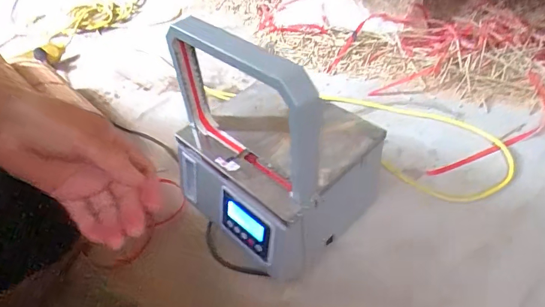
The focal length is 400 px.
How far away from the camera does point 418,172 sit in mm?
775

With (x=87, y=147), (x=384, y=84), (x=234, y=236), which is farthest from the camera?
(x=384, y=84)

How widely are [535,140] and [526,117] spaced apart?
2.85 inches

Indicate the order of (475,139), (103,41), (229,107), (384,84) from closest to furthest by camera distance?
(229,107)
(475,139)
(384,84)
(103,41)

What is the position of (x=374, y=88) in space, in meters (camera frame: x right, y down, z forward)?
(0.242, -0.154, 0.948)

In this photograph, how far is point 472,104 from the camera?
2.944 feet

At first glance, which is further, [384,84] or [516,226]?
[384,84]

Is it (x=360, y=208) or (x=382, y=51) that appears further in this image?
(x=382, y=51)

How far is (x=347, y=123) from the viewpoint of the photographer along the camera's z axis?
2.077ft

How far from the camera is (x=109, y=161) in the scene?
1.025ft

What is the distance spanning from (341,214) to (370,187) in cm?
6.5

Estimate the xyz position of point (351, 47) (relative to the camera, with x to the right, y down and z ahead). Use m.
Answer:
(0.204, -0.271, 1.027)

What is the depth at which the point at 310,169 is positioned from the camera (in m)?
0.559

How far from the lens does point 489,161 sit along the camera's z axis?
2.547 ft

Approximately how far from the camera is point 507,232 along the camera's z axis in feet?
2.163

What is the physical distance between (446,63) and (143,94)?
0.758 metres

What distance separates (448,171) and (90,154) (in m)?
0.665

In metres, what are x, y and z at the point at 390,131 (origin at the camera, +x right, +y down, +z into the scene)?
(0.248, -0.047, 0.844)

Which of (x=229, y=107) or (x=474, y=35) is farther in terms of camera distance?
(x=474, y=35)

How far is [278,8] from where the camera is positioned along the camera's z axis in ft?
3.731

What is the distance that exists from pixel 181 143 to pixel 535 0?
123.2 centimetres

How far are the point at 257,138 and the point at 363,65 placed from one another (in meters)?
0.493

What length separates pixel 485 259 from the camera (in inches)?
24.97
